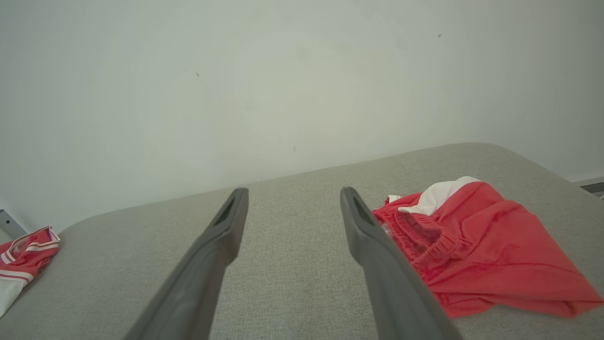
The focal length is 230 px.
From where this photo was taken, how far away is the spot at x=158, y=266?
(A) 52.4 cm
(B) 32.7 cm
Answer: B
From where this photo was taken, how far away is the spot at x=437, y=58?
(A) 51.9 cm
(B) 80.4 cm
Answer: A
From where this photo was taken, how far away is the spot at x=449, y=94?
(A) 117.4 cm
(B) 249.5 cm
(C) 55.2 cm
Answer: C
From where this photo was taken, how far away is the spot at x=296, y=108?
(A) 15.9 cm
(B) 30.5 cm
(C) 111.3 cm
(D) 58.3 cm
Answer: D
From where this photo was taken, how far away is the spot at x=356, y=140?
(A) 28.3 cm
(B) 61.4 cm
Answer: B
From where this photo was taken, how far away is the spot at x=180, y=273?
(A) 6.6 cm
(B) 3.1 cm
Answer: A
